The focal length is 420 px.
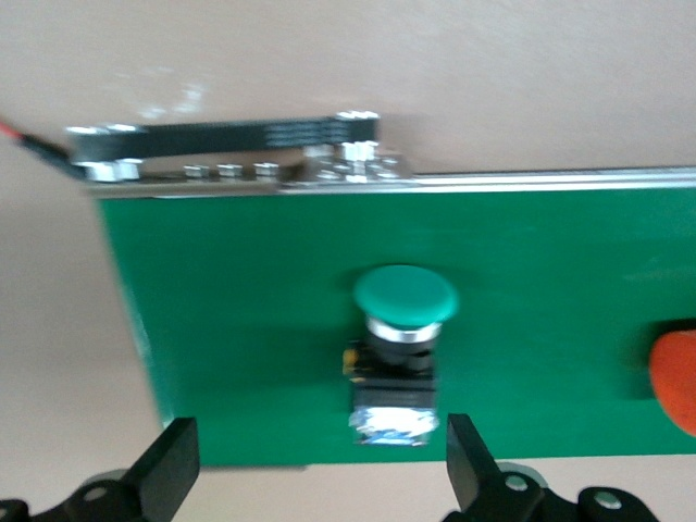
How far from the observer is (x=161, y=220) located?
0.17m

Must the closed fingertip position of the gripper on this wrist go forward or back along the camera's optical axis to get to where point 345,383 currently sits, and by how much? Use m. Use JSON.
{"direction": "forward", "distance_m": 0.040}

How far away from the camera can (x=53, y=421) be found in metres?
0.31

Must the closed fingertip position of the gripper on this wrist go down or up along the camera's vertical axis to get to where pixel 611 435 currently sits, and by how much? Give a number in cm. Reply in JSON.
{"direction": "down", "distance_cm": 2.6}

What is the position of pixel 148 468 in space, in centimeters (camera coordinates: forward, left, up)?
(11.5, 5.6, -5.6)

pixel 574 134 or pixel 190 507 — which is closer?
pixel 574 134

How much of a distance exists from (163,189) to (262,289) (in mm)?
58

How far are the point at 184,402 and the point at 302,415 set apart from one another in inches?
2.38

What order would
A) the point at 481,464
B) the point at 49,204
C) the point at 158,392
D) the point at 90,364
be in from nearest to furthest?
the point at 481,464, the point at 158,392, the point at 49,204, the point at 90,364

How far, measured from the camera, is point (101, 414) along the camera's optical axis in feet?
1.00

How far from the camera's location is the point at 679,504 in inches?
13.80

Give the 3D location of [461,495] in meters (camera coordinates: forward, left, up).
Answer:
(0.128, -0.034, -0.070)

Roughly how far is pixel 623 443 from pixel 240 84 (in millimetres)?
272

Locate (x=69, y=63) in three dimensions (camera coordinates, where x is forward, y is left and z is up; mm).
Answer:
(210, 142, 102)

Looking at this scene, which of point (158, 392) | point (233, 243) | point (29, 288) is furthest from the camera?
point (29, 288)

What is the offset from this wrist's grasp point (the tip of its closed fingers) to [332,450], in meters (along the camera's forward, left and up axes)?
(0.056, 0.000, -0.035)

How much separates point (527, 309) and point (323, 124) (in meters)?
0.12

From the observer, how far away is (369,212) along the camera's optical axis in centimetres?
17.1

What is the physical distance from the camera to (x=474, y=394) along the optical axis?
0.21 metres

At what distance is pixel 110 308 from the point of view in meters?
0.27

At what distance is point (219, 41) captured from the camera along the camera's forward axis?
206 millimetres

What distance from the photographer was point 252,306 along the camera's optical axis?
0.19m

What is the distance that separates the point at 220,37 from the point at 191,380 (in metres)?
0.17

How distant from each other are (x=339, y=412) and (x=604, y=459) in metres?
0.25

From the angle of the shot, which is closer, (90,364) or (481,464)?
(481,464)

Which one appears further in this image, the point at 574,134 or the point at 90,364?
the point at 90,364

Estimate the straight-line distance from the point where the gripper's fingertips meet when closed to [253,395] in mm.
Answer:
58
